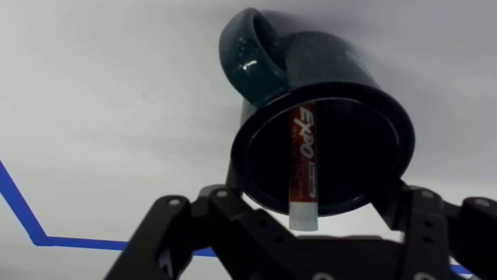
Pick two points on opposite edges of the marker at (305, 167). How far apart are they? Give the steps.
Actual span ≈ 1.6 cm
Endpoints: (290, 167), (316, 167)
Apparent span = 316 - 290 = 26 px
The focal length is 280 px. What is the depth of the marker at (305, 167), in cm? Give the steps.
Distance = focal length · actual span / apparent span = 280 · 1.6 / 26 = 17.2 cm
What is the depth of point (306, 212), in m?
0.17
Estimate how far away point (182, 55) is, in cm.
21.7
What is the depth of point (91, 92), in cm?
24.0
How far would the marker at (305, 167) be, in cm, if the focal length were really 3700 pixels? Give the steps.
Distance = focal length · actual span / apparent span = 3700 · 1.6 / 26 = 227.7 cm
